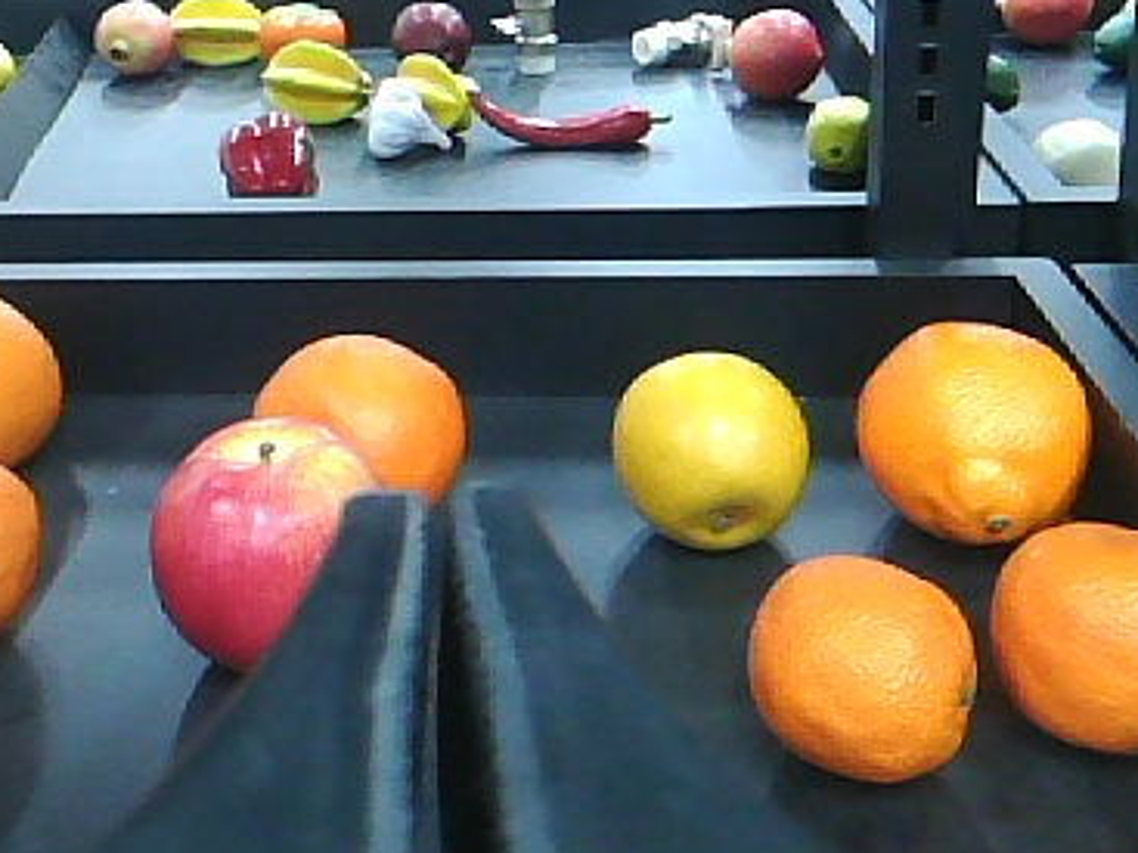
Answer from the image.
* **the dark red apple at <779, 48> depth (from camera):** 1.29 m
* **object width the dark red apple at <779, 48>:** 0.08 m
